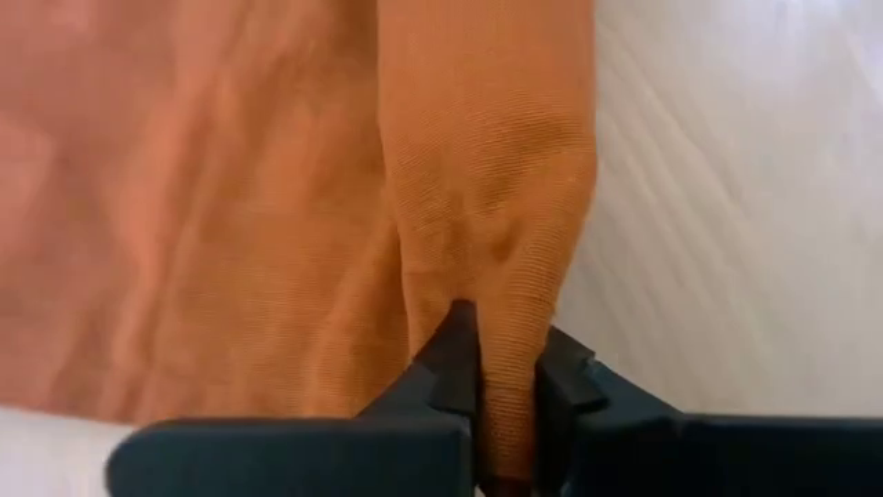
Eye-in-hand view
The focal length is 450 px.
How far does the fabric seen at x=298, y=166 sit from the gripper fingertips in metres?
The Euclidean distance from the gripper fingertips to the fabric is 0.072 metres.
